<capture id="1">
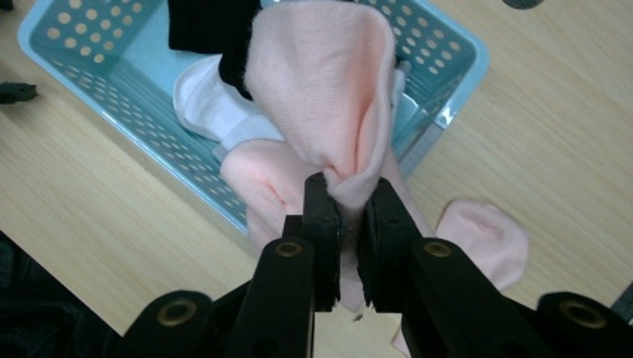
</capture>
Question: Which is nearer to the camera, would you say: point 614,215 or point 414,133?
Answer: Point 414,133.

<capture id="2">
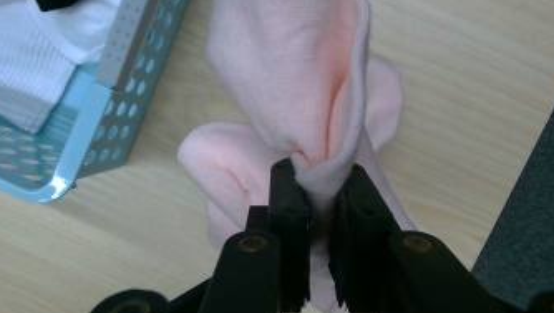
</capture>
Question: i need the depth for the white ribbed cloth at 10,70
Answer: 0.242 metres.

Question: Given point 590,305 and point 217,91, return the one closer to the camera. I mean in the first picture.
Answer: Point 590,305.

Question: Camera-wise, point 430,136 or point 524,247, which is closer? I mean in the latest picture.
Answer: Point 430,136.

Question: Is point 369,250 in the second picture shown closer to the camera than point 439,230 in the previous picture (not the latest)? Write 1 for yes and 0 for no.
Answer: 1

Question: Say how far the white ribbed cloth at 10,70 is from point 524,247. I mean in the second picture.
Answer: 1.058 metres.

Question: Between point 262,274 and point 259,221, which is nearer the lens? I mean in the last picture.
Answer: Point 262,274.

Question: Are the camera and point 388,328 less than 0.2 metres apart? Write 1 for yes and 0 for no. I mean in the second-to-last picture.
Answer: 0

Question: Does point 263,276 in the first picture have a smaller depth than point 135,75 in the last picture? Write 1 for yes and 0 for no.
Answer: 1

